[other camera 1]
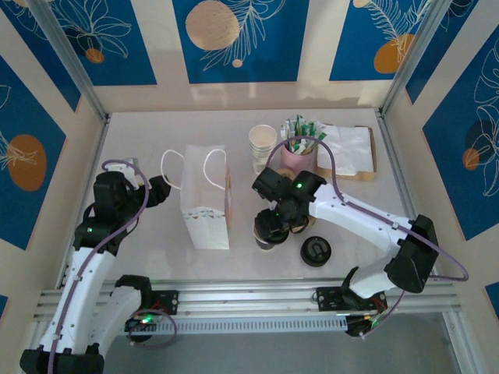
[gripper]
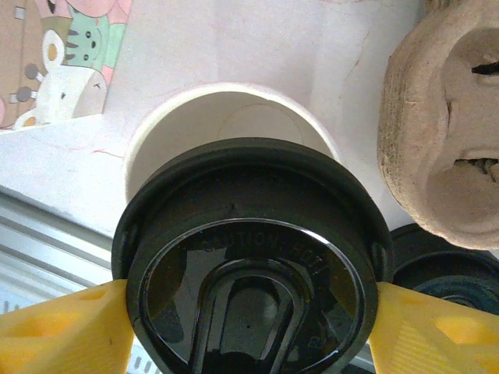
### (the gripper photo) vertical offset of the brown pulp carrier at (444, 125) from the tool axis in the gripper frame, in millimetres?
39 mm up

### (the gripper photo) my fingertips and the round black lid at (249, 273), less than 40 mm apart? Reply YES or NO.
YES

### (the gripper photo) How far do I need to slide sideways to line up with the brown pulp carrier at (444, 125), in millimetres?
78 mm to the right

